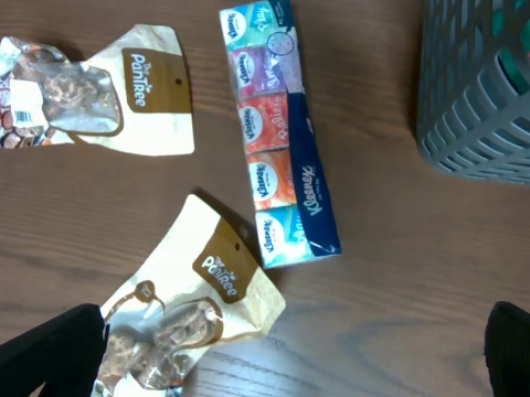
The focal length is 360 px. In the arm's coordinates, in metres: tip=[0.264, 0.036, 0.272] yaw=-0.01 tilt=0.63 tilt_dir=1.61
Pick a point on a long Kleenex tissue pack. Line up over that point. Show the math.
Long Kleenex tissue pack: pixel (297, 232)
Spot straight below the gripper: (281, 277)
Gap right in the picture ≈ 0.015 m
Gap up in the picture ≈ 0.042 m
Picture right, in the arm's axes = (cos(yaw), sin(yaw)) = (cos(-0.01), sin(-0.01)) = (1.000, -0.010)
Picture up, in the arm's axes = (-sin(yaw), cos(yaw)) = (0.010, 1.000)
Move = gap right × picture right + gap up × picture up = 0.015 × (1.000, -0.010) + 0.042 × (0.010, 1.000) = (0.015, 0.042) m
New position = tip + move = (0.264, 0.036) + (0.015, 0.042) = (0.279, 0.078) m
Distance to move = √(0.015² + 0.042²) = 0.045 m
Lined up before the move (within 0.02 m)? 0.045 ≥ 0.02, so no
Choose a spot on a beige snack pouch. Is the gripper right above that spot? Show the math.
Beige snack pouch: pixel (108, 100)
Spot straight below the gripper: (281, 277)
Gap right in the picture ≈ -0.182 m
Gap up in the picture ≈ 0.181 m
Picture right, in the arm's axes = (cos(yaw), sin(yaw)) = (cos(-0.01), sin(-0.01)) = (1.000, -0.010)
Picture up, in the arm's axes = (-sin(yaw), cos(yaw)) = (0.010, 1.000)
Move = gap right × picture right + gap up × picture up = -0.182 × (1.000, -0.010) + 0.181 × (0.010, 1.000) = (-0.180, 0.183) m
New position = tip + move = (0.264, 0.036) + (-0.180, 0.183) = (0.084, 0.219) m
Distance to move = √((-0.180)² + 0.183²) = 0.257 m
Lined up (within 0.02 m)? 0.257 ≥ 0.02, so no
